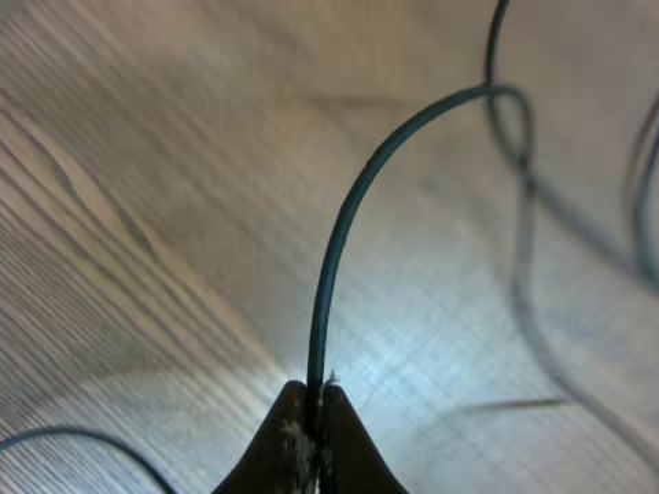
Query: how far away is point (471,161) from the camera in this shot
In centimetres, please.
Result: 24.4 cm
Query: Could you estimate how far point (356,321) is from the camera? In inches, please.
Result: 9.1 in
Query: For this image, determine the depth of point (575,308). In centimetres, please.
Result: 25.0 cm
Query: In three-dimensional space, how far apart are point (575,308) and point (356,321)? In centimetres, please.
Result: 12.5 cm
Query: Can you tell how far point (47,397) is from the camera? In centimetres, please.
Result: 20.7 cm
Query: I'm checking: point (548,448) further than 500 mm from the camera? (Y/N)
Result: N
